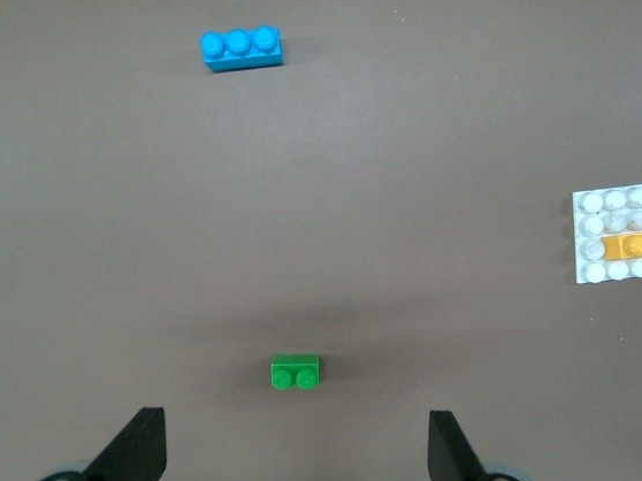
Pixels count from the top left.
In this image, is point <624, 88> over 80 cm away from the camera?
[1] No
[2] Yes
[1]
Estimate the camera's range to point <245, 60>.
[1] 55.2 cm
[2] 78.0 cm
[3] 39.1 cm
[1]
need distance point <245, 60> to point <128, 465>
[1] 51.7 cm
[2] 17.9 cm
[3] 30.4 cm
[1]
